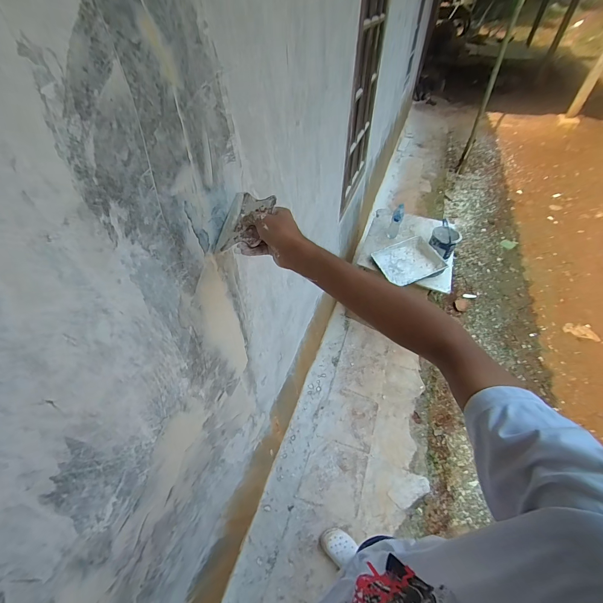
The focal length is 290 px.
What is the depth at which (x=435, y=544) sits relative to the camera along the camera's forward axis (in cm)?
40.9

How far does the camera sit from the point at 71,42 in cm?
24.2

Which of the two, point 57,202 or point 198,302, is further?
point 198,302

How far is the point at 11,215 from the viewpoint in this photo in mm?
232

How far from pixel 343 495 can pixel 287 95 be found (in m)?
1.617

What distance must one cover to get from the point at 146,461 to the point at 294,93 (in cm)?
79.7

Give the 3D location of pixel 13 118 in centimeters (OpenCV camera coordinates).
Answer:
(-21.5, -13.7, 21.8)

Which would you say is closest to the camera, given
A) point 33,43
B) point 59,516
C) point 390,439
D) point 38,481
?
point 33,43

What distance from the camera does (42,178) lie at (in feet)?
0.804

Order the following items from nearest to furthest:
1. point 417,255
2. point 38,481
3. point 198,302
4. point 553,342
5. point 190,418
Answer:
point 38,481
point 198,302
point 190,418
point 417,255
point 553,342

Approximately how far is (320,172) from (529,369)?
2.098m

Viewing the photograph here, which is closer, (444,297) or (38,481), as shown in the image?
(38,481)

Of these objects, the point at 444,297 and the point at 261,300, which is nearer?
the point at 261,300

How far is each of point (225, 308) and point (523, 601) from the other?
0.545 metres

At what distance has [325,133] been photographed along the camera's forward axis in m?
0.941

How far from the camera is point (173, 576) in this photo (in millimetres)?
694

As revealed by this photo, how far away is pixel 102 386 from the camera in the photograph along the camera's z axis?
35.8cm

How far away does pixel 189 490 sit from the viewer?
0.653 metres

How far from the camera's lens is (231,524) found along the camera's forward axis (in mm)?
1258

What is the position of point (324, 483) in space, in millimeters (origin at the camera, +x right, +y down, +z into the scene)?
(115, 899, 1443)

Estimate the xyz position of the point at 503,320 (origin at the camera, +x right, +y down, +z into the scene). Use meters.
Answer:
(1.617, 0.149, 2.339)

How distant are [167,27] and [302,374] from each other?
1.458m

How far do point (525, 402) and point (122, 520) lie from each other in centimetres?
58.4
